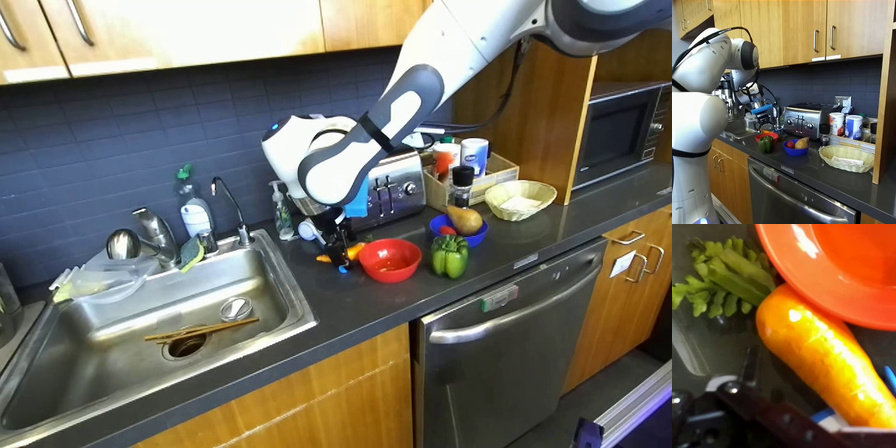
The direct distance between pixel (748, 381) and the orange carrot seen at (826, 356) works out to 0.048m.
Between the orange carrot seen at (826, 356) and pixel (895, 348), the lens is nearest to the orange carrot seen at (826, 356).
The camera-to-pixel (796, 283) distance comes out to 0.158m.
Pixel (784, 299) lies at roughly 0.163m from the camera.
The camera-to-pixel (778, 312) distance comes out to 0.162m.
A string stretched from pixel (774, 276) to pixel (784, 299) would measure 0.037m.
